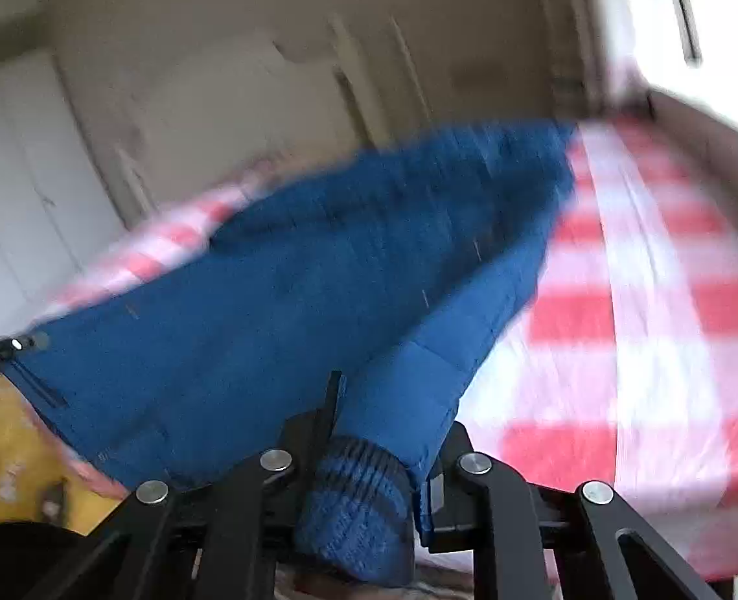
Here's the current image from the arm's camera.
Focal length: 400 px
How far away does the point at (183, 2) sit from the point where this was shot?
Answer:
1225 millimeters
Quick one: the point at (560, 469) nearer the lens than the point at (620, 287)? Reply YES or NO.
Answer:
YES
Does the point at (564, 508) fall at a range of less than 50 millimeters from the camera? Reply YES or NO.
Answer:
NO
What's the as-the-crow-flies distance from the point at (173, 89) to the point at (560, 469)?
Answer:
1951 millimeters
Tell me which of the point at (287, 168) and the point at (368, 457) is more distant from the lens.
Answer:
the point at (287, 168)
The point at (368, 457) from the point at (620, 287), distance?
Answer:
246 millimeters
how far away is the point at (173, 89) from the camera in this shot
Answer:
1485 millimeters
